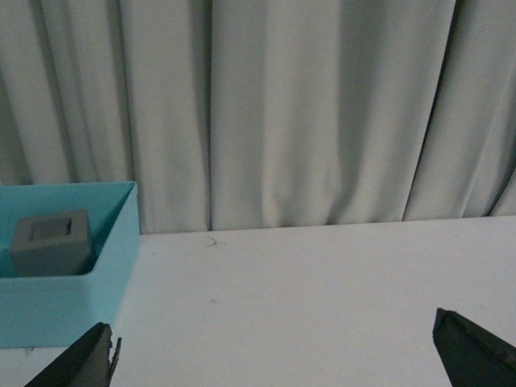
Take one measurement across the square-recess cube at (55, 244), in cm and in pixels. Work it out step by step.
Physical size ≈ 9.4 cm
Edges: (10, 251), (92, 240)
Apparent size = √((92 - 10)² + (251 - 240)²) = 83 px
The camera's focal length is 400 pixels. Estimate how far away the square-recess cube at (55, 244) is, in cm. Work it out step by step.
Distance from the camera = focal length × physical size / apparent size = 400 × 9.4 / 83 = 45.3 cm
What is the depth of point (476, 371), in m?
0.085
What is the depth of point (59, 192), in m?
0.589
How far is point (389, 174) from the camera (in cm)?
61.6
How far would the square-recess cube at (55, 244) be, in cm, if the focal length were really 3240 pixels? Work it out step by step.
Distance from the camera = focal length × physical size / apparent size = 3240 × 9.4 / 83 = 366.9 cm
